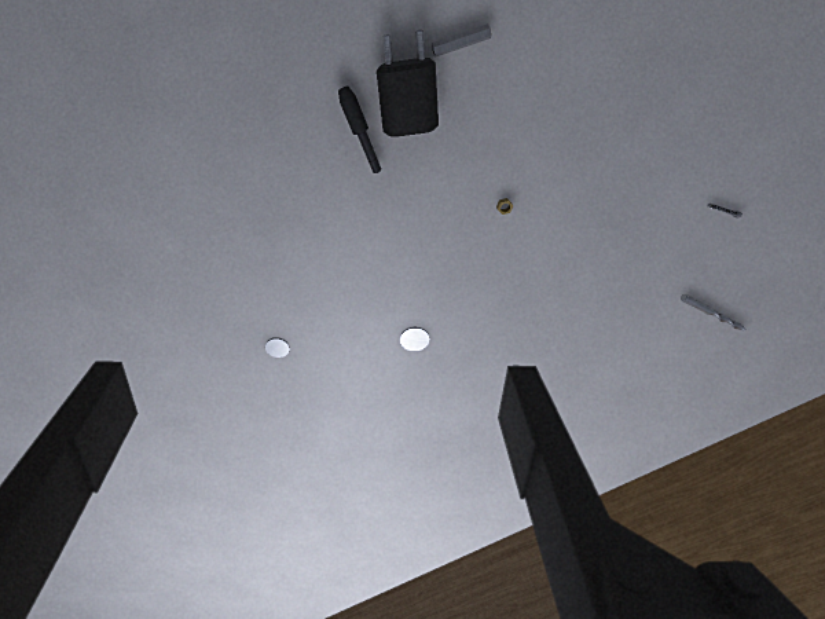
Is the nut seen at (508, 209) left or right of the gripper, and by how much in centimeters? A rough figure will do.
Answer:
11 centimeters to the right
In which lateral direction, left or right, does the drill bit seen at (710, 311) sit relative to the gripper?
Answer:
right
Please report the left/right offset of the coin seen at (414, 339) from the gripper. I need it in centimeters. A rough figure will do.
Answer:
5 centimeters to the right
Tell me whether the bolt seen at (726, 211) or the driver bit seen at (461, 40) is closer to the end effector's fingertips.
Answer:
the driver bit
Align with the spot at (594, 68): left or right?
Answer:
right
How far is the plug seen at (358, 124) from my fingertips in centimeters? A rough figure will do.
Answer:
approx. 25 centimeters
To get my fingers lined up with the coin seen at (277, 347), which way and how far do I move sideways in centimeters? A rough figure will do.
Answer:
6 centimeters to the left
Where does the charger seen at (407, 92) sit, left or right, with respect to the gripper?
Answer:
right
